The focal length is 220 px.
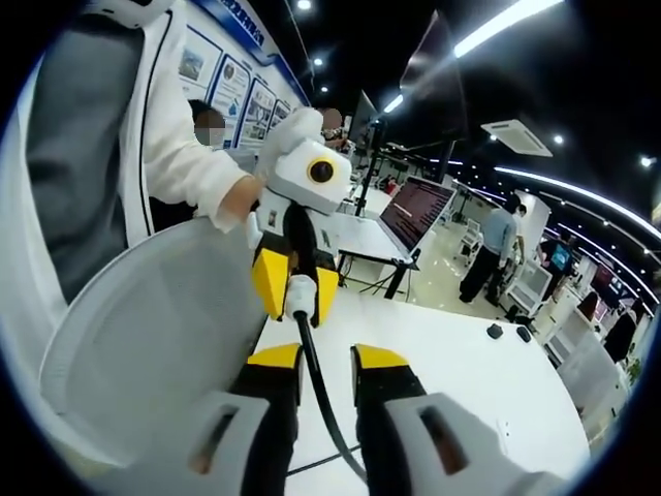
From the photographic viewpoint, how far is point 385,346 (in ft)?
1.557

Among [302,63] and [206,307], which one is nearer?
[206,307]

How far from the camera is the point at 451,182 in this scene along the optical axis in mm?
5088

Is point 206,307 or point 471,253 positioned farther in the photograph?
point 471,253

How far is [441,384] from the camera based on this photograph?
0.383 meters

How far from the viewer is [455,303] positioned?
2400 millimetres

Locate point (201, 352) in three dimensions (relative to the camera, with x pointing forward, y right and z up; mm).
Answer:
(259, -194, -157)

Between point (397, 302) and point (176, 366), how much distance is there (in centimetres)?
62.6

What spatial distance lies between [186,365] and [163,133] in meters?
0.341

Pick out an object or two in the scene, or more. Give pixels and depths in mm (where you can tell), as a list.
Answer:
- gland (301, 293): 136 mm
- cable (319, 384)

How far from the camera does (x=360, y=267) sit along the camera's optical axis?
223.9cm

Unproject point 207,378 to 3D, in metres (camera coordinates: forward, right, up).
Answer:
(0.251, -0.190, -0.200)

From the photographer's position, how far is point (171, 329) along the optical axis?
21.5 centimetres

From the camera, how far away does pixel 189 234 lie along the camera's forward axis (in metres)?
0.272

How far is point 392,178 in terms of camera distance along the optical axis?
476.7cm

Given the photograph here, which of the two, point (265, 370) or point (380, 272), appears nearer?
point (265, 370)

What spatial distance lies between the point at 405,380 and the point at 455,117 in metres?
0.515

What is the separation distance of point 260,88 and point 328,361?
2.906 meters
